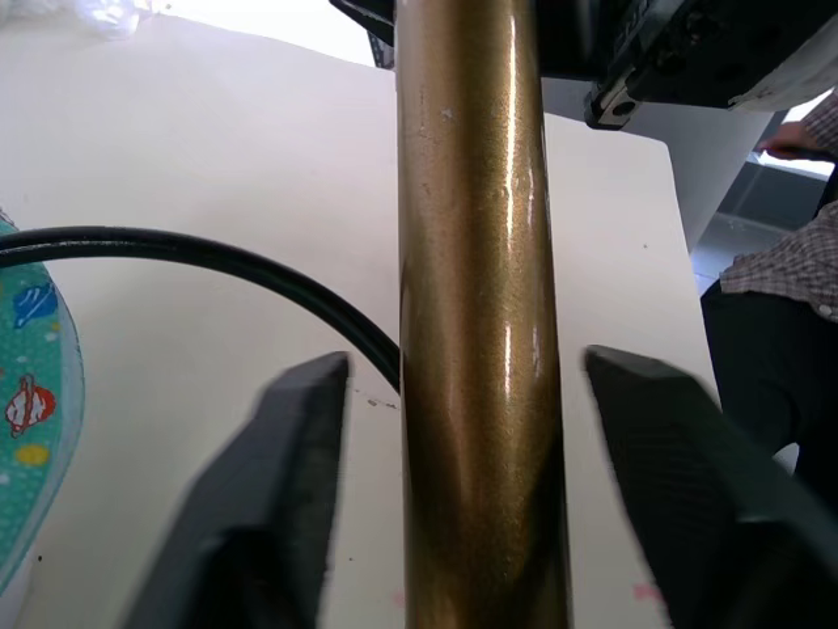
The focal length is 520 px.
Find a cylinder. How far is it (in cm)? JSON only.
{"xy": [485, 540], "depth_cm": 7.6}
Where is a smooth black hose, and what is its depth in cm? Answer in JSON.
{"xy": [56, 243], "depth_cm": 14.1}
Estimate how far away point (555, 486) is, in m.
0.08
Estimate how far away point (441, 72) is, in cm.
9.4
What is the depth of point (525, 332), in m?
0.09
